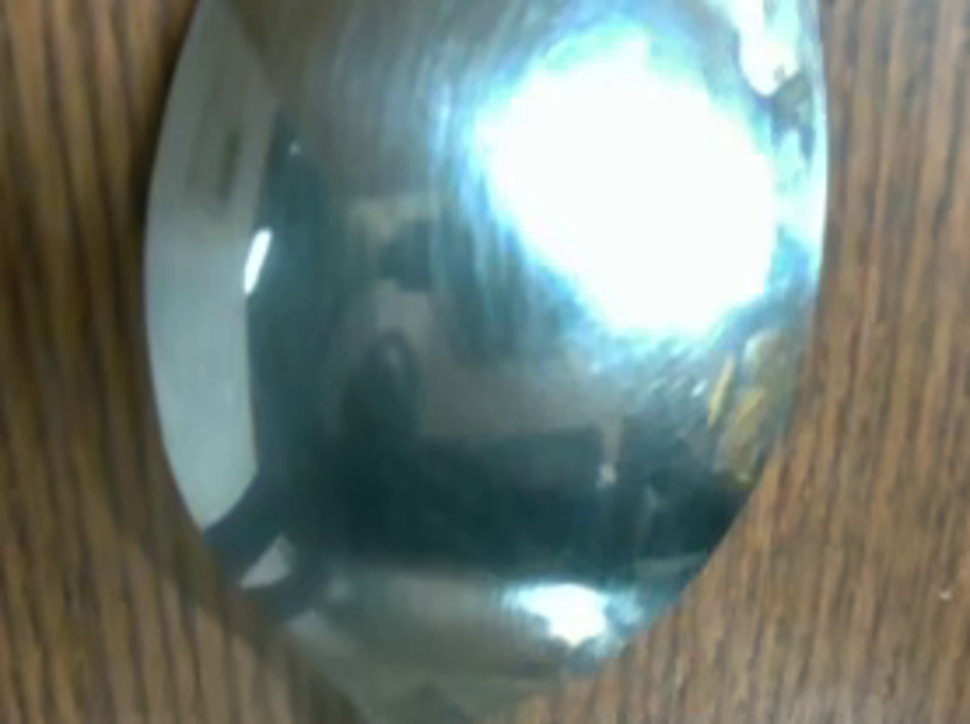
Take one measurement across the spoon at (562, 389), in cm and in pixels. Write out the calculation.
Physical size: about 4.5 cm
Opposite edges: (155, 389), (789, 389)
Apparent size = 789 - 155 = 634 px
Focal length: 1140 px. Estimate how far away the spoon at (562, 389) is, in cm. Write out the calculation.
Distance from the camera = focal length * physical size / apparent size = 1140 * 4.5 / 634 = 8.1 cm
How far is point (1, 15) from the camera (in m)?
0.08
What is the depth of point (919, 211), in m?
0.08
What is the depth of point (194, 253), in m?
0.08
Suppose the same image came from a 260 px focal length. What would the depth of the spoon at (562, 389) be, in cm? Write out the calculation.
Distance from the camera = focal length * physical size / apparent size = 260 * 4.5 / 634 = 1.8 cm
